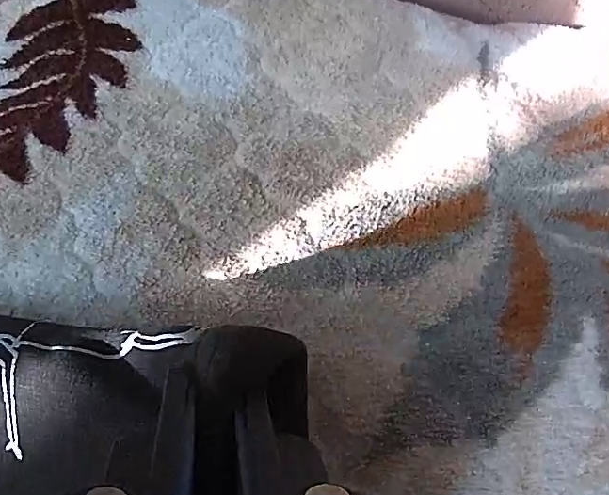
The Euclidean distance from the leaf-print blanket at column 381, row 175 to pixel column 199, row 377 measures 94 millimeters.
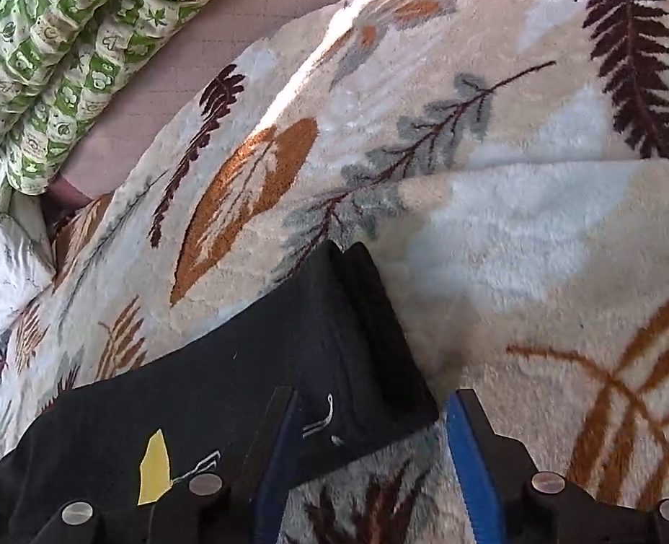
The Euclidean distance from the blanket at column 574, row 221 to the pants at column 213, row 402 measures 194 millimeters.
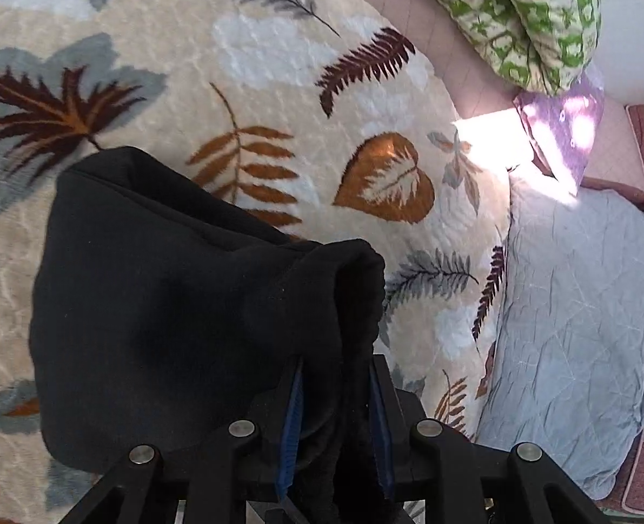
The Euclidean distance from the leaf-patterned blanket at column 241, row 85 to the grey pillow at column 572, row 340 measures 583 millimeters.
